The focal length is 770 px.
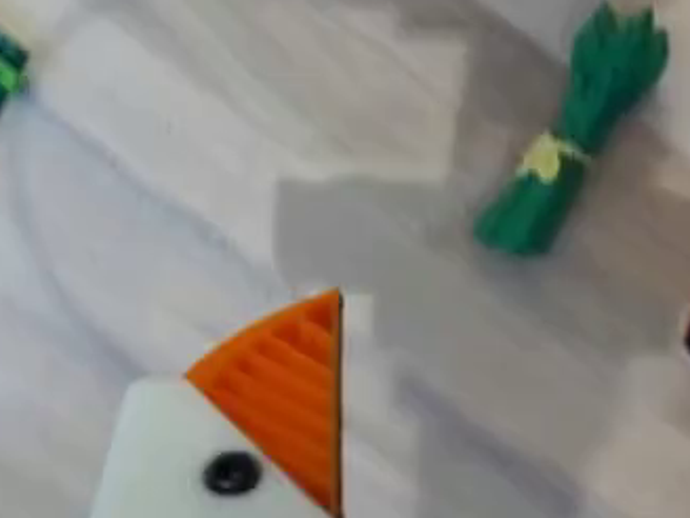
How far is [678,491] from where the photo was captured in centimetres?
34.3

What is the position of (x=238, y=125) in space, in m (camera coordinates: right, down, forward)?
(-0.045, -0.057, 0.327)

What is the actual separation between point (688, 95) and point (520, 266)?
9.3cm

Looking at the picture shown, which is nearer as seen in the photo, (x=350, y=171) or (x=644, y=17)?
(x=644, y=17)

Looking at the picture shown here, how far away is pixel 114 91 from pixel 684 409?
0.283 meters

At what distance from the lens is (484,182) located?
0.322 metres

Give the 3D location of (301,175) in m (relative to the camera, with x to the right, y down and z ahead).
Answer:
(-0.019, -0.035, 0.329)

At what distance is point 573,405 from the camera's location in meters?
0.339

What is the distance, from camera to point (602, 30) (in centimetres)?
29.1

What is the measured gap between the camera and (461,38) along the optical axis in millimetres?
310

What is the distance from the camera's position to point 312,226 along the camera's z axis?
1.095ft

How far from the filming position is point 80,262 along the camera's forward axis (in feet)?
1.147

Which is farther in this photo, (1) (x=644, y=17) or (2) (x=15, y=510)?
(2) (x=15, y=510)

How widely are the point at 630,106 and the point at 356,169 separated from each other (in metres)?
0.110

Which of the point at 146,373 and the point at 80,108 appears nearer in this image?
the point at 80,108

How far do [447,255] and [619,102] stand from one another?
91mm

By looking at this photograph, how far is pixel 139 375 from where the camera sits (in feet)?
1.178

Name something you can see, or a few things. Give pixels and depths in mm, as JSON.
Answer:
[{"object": "dark green leafy toy vegetable", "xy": [573, 127], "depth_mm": 294}]
